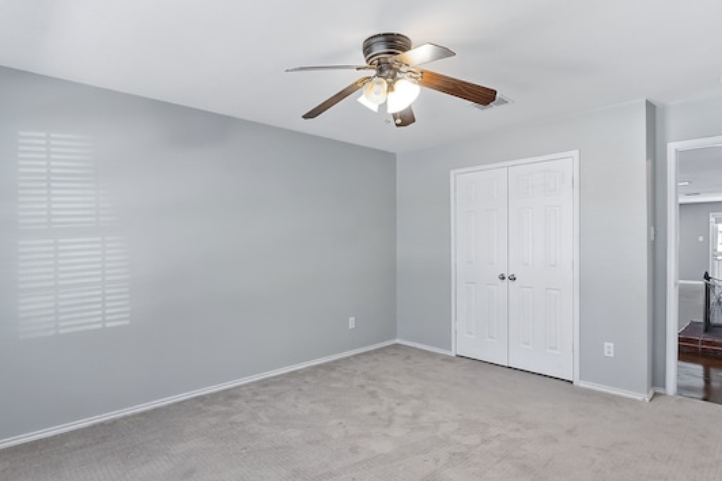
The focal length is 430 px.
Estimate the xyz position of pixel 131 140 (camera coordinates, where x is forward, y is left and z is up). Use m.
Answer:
(3.12, 1.69, 0.73)

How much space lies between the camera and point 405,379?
3.89 metres

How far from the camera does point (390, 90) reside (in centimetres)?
213

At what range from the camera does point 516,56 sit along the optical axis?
8.23 feet

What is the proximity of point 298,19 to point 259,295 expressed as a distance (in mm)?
2509

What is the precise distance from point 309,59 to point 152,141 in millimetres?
1514

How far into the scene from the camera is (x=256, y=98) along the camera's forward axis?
127 inches

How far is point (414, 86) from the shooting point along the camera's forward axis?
2.09 meters

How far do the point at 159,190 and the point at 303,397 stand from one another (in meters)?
1.97

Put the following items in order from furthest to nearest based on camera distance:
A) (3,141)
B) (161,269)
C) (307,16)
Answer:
(161,269)
(3,141)
(307,16)

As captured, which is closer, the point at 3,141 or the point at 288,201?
the point at 3,141

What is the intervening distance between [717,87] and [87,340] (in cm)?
470

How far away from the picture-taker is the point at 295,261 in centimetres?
422

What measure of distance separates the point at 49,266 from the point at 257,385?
186 cm

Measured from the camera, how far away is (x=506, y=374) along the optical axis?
405 cm

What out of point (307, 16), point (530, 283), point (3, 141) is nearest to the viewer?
point (307, 16)

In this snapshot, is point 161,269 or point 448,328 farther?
point 448,328

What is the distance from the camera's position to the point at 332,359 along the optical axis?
4492 millimetres

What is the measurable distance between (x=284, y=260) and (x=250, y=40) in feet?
7.34

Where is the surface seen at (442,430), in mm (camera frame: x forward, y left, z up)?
(2884, -533, -1246)

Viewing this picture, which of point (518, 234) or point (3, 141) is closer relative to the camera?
point (3, 141)

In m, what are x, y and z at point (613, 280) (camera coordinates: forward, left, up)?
(3.58, -2.05, -0.32)

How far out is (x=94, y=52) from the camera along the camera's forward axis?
2.41 metres
